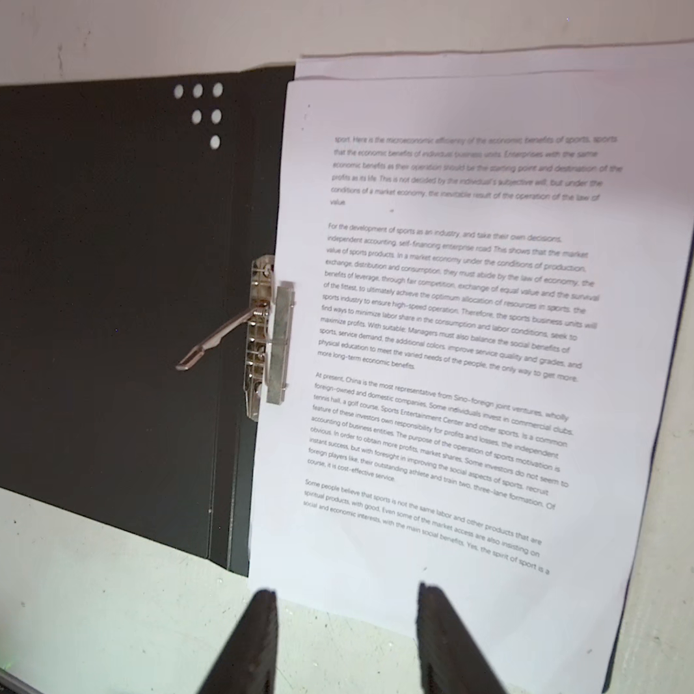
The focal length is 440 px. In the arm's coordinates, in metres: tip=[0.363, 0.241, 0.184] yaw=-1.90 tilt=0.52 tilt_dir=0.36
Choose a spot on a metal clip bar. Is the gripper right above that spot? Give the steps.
Metal clip bar: pixel (268, 333)
Going straight down, the gripper lands at: (436, 434)
Error right in the image ≈ -0.107 m
Error up in the image ≈ 0.055 m
Image right, in the arm's axes = (cos(yaw), sin(yaw)) = (cos(-1.90), sin(-1.90)) = (-0.323, -0.946)
Image up, in the arm's axes = (-sin(yaw), cos(yaw)) = (0.946, -0.323)
Move = error right × image right + error up × image up = -0.107 × (-0.323, -0.946) + 0.055 × (0.946, -0.323) = (0.087, 0.083) m
Target = tip + move = (0.363, 0.241) + (0.087, 0.083) = (0.450, 0.324) m
Length of the move = √(0.087² + 0.083²) = 0.120 m
Lined up (within 0.02 m)? 0.120 ≥ 0.02, so no
